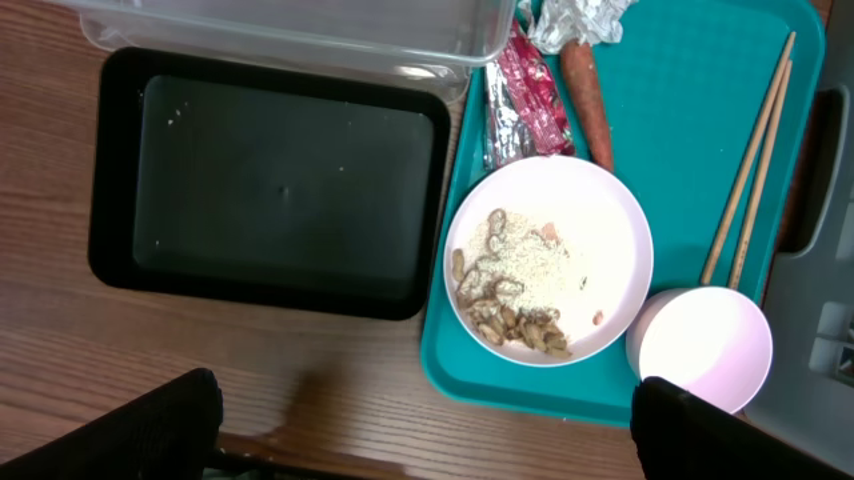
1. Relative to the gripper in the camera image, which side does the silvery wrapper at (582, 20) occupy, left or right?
right
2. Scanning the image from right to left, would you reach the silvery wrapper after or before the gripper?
before
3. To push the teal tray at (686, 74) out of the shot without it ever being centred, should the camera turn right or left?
left
